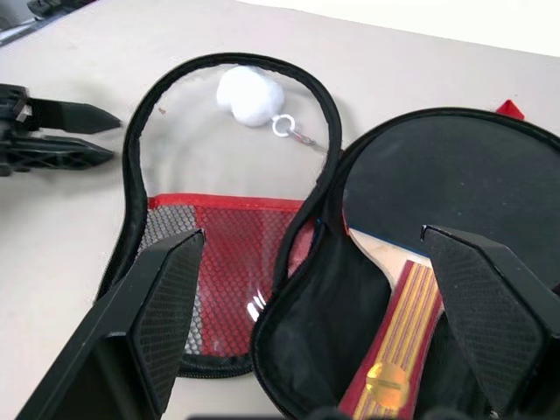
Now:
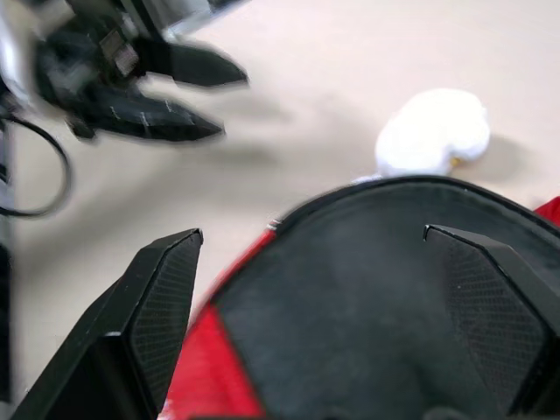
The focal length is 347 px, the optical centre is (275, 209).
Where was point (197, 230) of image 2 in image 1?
on the gripper
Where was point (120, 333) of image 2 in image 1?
on the gripper
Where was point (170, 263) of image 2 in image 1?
on the gripper
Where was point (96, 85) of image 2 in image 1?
moved
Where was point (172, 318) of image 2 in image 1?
on the gripper
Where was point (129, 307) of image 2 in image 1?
on the gripper
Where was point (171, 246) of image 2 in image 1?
on the gripper
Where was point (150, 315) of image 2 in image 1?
on the gripper
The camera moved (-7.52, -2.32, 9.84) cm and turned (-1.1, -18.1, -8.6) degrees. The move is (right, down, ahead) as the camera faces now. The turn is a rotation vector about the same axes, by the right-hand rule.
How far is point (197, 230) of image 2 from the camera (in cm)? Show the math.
Same point in image 1: it moves with the camera, so can't triangulate
Estimated depth ≈ 10.3 cm
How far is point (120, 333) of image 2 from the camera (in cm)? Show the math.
Same point in image 1: it moves with the camera, so can't triangulate
Estimated depth ≈ 5.8 cm
